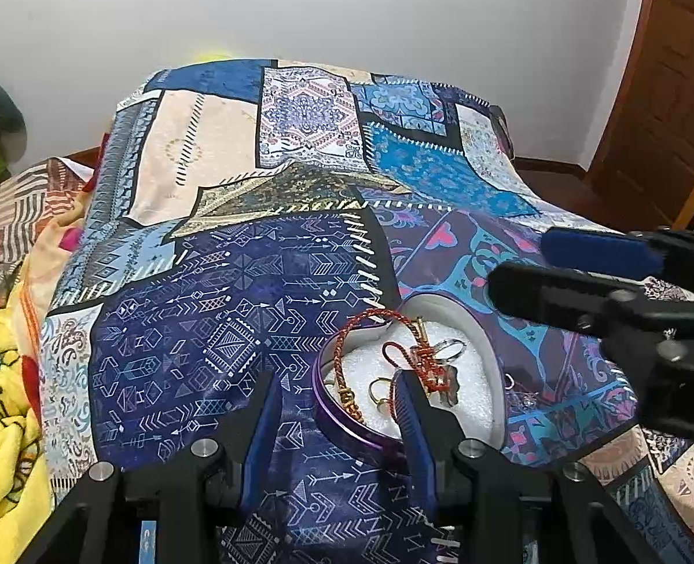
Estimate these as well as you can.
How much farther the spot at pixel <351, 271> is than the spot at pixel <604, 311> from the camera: 6.3 inches.
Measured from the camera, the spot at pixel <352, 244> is 9.6 inches away.
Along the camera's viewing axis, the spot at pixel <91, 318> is 8.4 inches out.
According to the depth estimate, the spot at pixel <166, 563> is 1.6 inches from the camera.
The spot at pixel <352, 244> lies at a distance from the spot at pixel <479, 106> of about 25.7 inches.
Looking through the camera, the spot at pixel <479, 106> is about 27.3 inches away.
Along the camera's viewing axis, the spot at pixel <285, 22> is 40.5 inches out.
